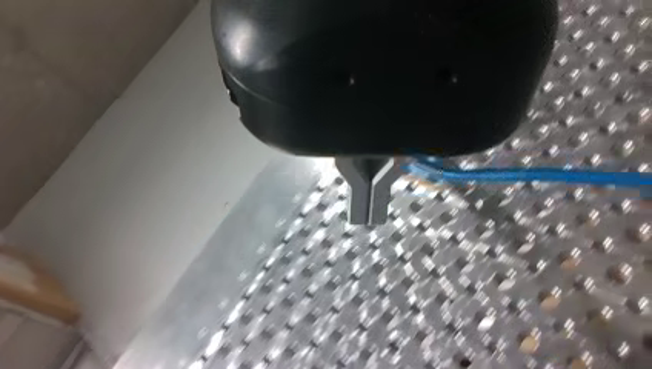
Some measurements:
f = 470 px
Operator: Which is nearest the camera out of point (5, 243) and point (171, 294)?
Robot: Point (171, 294).
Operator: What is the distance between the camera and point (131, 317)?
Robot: Approx. 1.40m.
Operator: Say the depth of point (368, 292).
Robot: Approx. 0.24m.
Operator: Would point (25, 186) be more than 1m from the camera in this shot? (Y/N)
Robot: Y.
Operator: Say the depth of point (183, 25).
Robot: Approx. 2.42m.
